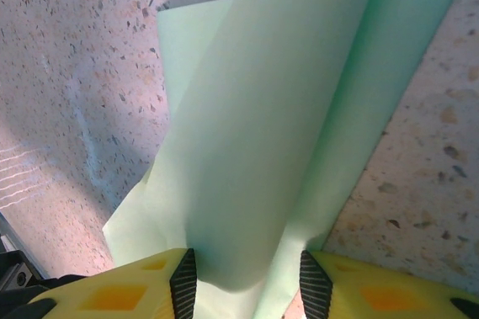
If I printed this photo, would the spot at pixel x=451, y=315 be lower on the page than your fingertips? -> yes
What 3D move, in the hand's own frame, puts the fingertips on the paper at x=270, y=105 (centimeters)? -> 0.4 centimetres right, 4.7 centimetres up and 0.0 centimetres forward
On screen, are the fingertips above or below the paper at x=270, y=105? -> below
